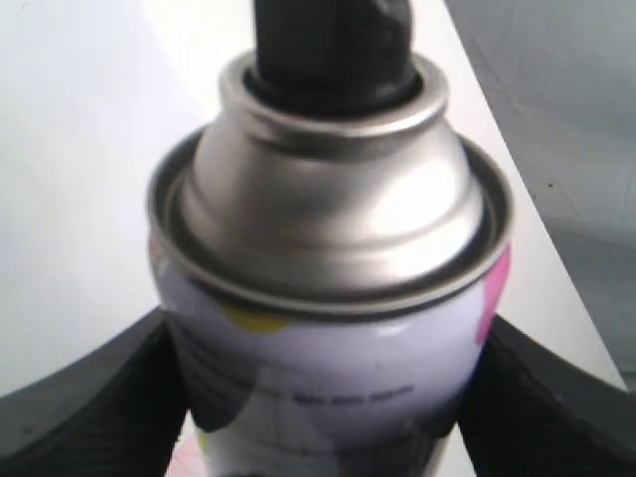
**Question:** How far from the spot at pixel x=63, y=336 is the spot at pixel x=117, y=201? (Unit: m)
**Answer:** around 0.065 m

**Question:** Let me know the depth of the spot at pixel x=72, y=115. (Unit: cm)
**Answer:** around 22.7 cm

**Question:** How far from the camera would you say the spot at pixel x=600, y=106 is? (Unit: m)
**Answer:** around 0.708 m

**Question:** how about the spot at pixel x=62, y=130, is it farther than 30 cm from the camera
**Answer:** no

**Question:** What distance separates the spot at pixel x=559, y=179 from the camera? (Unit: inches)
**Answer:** around 32.0 in

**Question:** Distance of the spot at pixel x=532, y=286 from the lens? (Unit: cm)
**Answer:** around 49.0 cm

